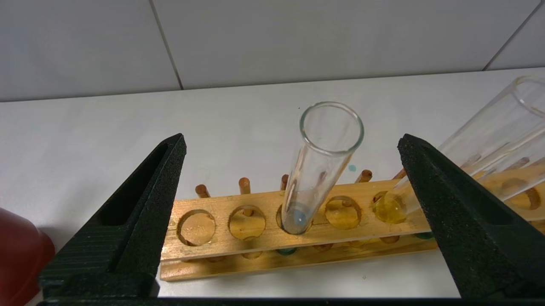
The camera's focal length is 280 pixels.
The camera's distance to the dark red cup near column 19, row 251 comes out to 7.7 inches.
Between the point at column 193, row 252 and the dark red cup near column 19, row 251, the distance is 5.6 inches.
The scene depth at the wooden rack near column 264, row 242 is 6.3 inches.
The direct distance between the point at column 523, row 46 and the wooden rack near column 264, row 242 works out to 16.5 inches.
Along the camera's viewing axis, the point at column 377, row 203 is 6.8 inches out.
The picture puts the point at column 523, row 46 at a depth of 13.7 inches.
